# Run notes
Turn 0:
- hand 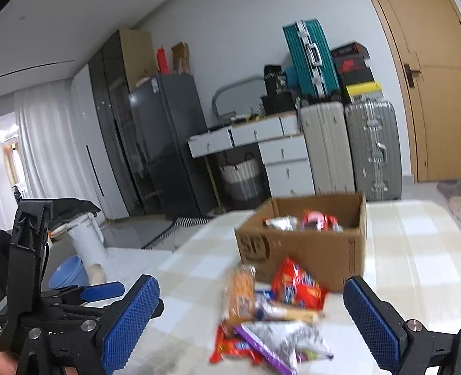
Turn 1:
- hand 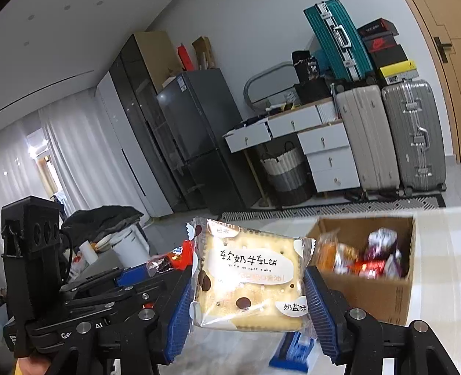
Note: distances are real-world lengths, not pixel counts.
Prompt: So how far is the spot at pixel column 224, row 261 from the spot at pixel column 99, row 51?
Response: 12.0 ft

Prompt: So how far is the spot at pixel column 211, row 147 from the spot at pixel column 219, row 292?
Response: 8.0 ft

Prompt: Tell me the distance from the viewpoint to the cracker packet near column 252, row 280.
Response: 0.3 ft

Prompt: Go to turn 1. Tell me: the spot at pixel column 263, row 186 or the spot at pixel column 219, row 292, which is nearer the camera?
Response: The spot at pixel column 219, row 292

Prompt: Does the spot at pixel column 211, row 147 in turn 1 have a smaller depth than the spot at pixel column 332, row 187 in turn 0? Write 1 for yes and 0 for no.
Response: 0

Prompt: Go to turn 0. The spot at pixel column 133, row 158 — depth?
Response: 9.4 ft

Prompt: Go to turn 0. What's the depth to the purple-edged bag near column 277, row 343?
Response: 0.7 ft

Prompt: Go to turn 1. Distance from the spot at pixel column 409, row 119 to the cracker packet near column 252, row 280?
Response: 6.0 ft

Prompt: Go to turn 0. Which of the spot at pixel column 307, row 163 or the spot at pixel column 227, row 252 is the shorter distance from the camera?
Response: The spot at pixel column 227, row 252

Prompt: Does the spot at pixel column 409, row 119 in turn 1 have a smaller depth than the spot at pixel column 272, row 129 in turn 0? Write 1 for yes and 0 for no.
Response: 1

